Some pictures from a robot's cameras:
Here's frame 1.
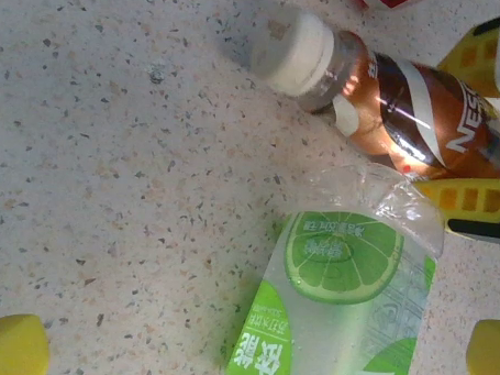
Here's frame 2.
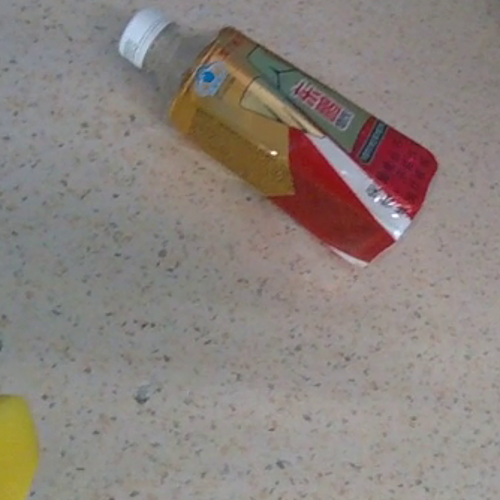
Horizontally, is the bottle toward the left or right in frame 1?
Right.
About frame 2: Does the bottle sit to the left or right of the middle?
Right.
